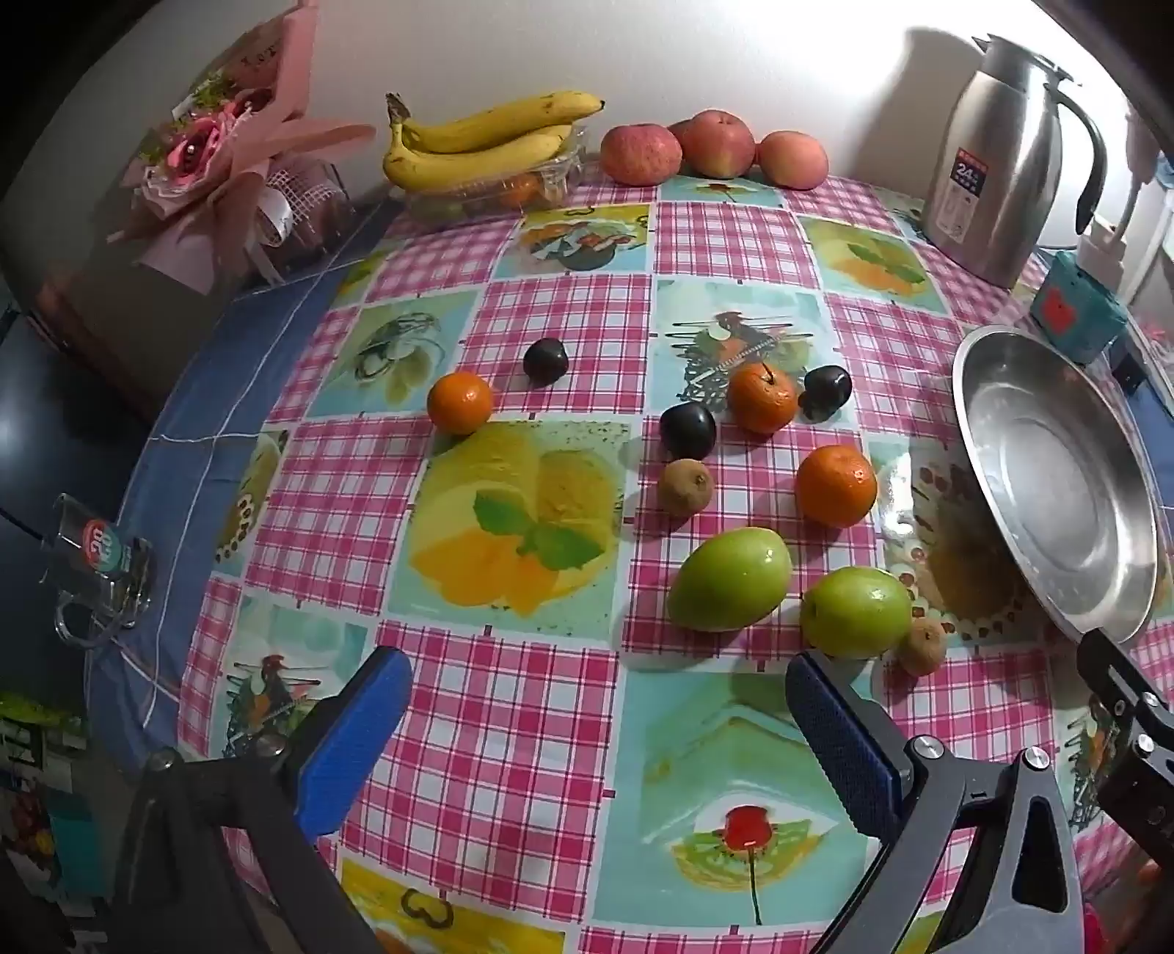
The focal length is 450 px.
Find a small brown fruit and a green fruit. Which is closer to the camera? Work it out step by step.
Small brown fruit: at (687, 481), depth ≈ 19.5 cm
Green fruit: at (731, 581), depth ≈ 16.4 cm
Compare the depths: 16.4 < 19.5
Closer to the camera: green fruit
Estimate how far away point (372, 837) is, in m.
0.153
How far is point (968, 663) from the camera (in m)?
0.159
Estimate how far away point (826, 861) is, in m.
0.130
